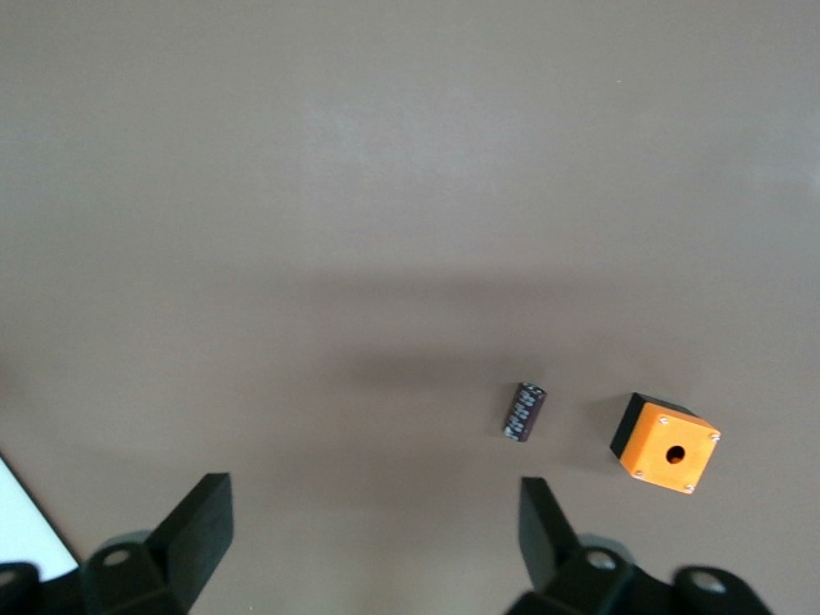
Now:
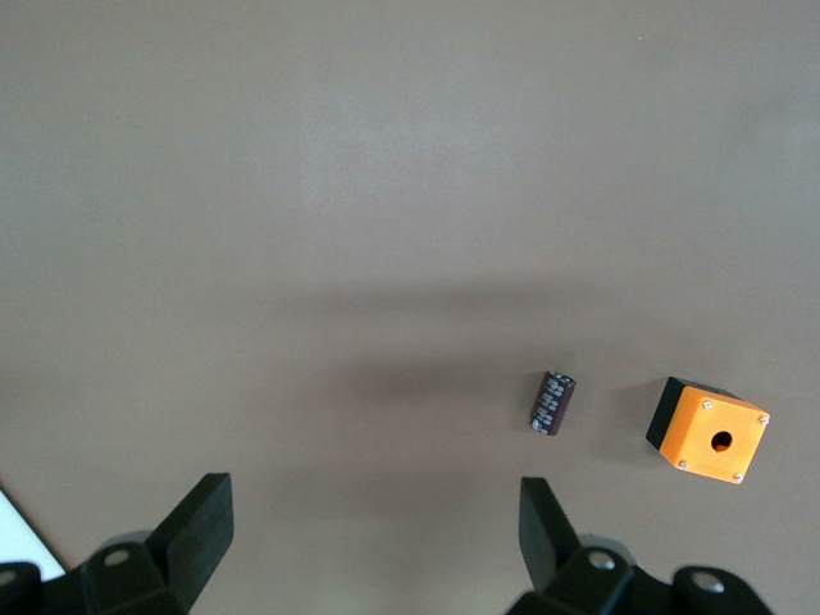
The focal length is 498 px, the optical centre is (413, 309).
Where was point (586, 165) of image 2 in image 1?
[565, 196]
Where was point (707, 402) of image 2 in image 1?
[664, 418]
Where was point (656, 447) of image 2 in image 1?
[617, 457]
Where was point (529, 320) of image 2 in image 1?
[507, 335]
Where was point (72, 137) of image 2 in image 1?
[90, 144]
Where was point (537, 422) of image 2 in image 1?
[509, 429]
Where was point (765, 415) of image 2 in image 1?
[716, 433]
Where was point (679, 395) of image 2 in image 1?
[640, 410]
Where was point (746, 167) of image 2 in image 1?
[711, 205]
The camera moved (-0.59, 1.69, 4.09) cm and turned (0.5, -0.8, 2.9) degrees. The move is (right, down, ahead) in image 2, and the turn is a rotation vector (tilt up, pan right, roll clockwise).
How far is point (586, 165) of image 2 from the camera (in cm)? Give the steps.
Same point in image 1: (565, 196)
Lens distortion: small
With the camera's turn undone = (565, 196) rotated by (-0.5, 0.8, -2.9) degrees = (566, 192)
Shift in y = 192 − 165 = 27 px
Pixels from centre = 192 − 309 = -117 px
Depth = (focal length × move down − pixels from centre × move ahead) / shift = (498 × 1.69 − (-117) × 4.09) / 27 = (841.62 − (-478.53)) / 27 = 1320.15 / 27 = 48.9 cm
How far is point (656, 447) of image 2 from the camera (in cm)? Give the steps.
Same point in image 1: (617, 457)
Lens distortion: small
With the camera's turn undone = (617, 457) rotated by (-0.5, 0.8, -2.9) degrees = (633, 452)
Shift in x = 633 − 656 = -23 px
Pixels from centre = 633 − 413 = 220 px
Depth = (focal length × move right − pixels from centre × move ahead) / shift = (498 × (-0.59) − 220 × 4.09) / (-23) = (-293.82 − 899.8) / (-23) = -1193.62 / (-23) = 51.9 cm
